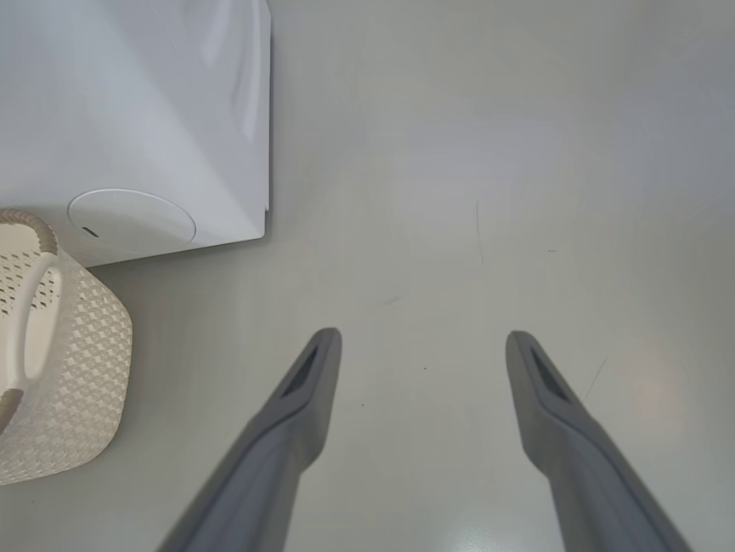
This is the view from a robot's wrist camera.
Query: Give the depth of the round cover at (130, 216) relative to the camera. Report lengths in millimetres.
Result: 412
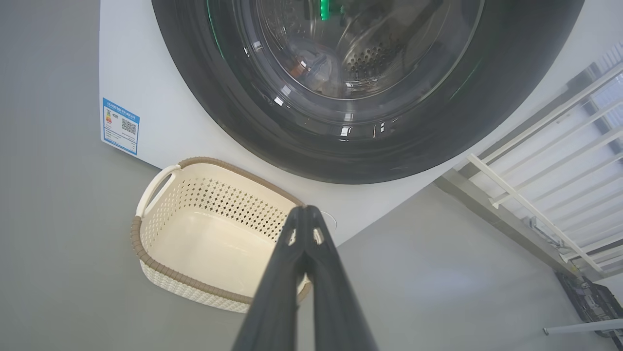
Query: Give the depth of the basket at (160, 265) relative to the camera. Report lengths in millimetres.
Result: 305
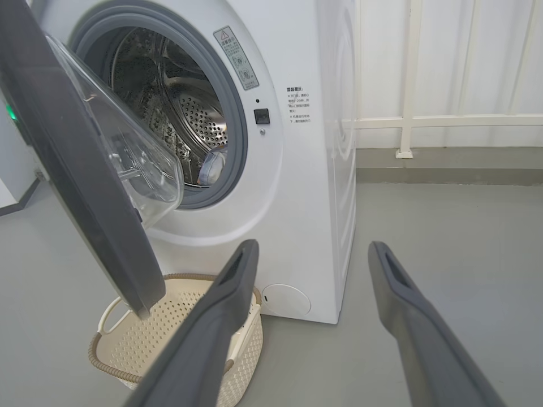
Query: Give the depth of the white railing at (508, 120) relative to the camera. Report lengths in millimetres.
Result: 954
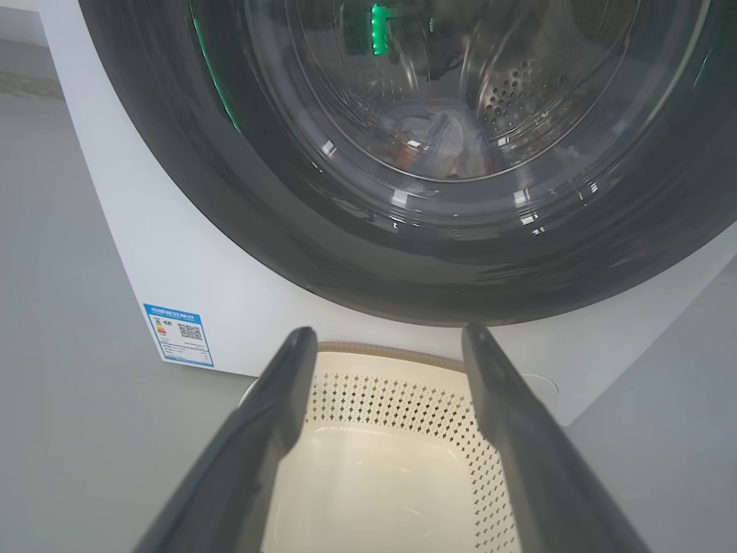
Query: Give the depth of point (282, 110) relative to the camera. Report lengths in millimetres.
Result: 288
